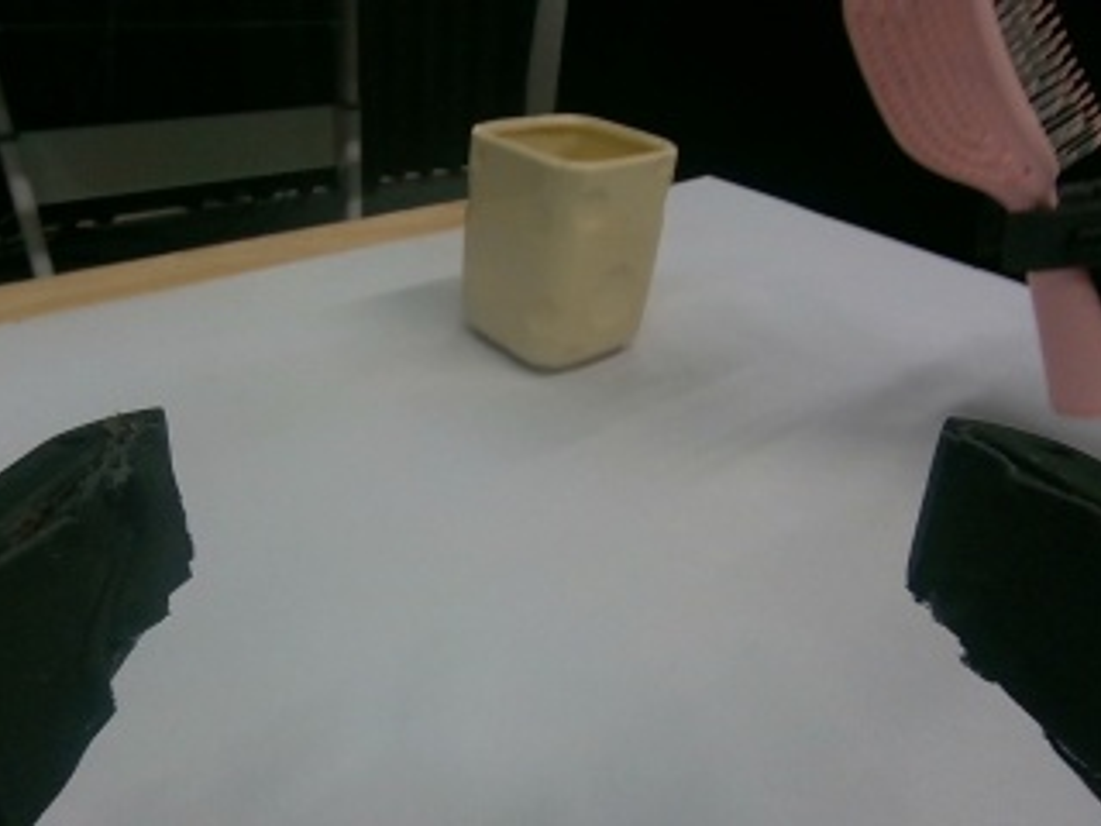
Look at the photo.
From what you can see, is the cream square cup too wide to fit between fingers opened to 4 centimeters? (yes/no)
yes
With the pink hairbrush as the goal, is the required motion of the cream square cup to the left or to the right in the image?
right
